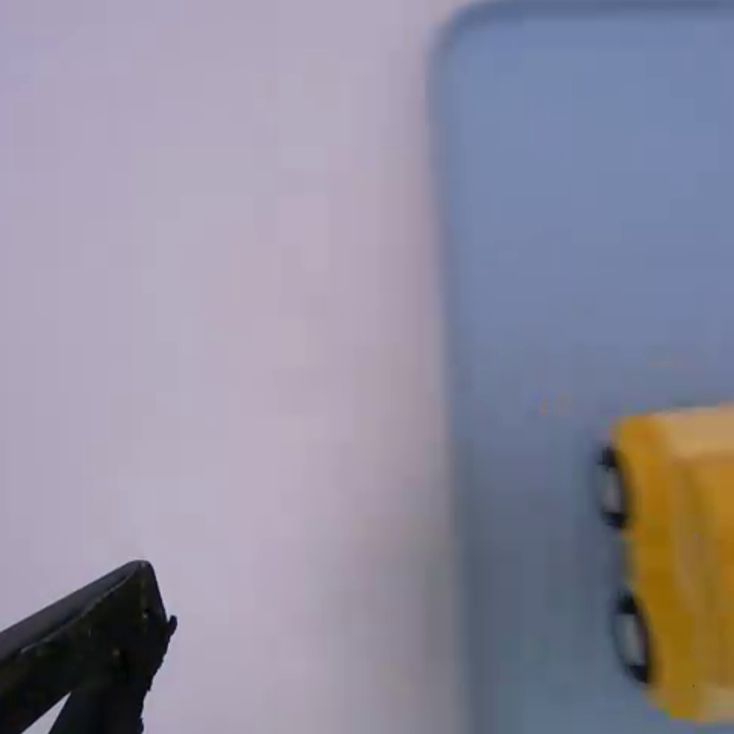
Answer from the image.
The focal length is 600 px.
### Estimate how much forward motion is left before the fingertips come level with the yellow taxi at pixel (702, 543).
Approx. 5.9 cm

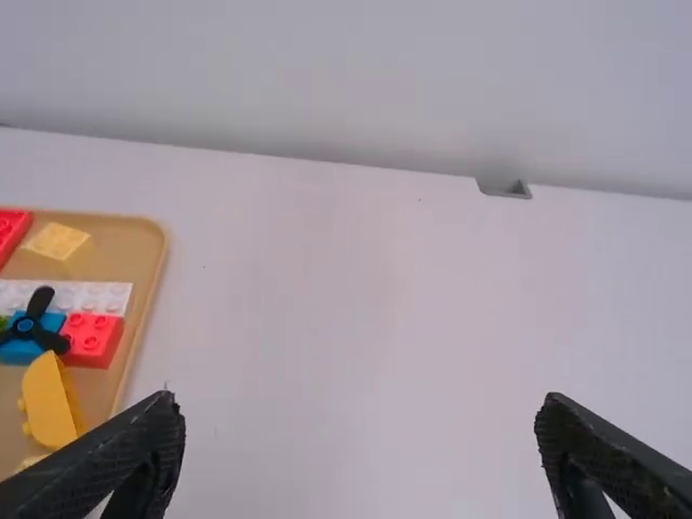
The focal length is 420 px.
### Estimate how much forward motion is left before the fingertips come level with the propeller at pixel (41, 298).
Approx. 18.0 cm

